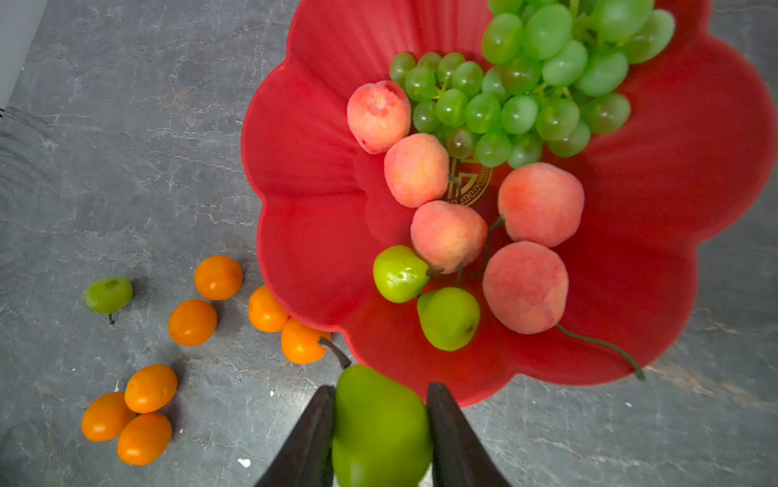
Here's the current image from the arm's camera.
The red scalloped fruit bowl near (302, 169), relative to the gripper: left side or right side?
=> left
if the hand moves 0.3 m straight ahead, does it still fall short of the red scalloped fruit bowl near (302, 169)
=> no
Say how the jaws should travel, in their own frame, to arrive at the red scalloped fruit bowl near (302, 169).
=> left: 0.055 m, up: 0.046 m and forward: 0.124 m
